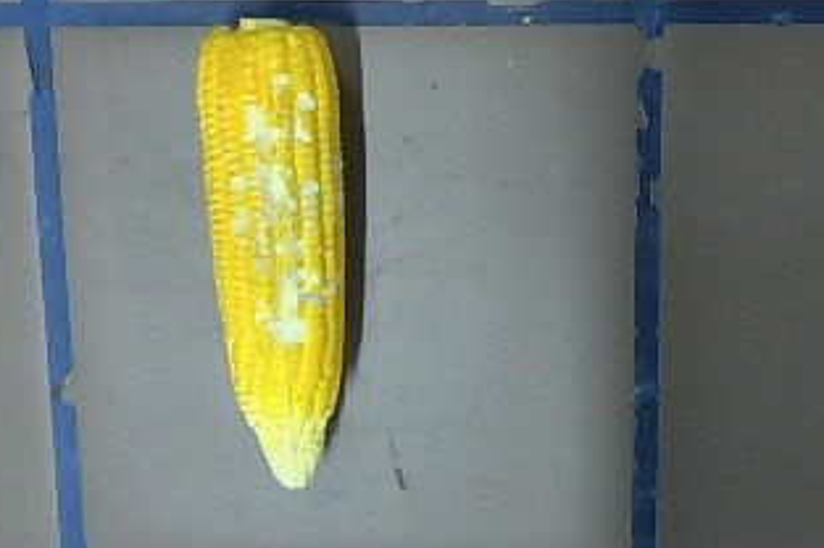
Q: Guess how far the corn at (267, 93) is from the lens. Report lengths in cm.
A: 43.4
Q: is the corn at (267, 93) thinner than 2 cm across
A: No
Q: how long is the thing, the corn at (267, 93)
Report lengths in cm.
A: 18.2
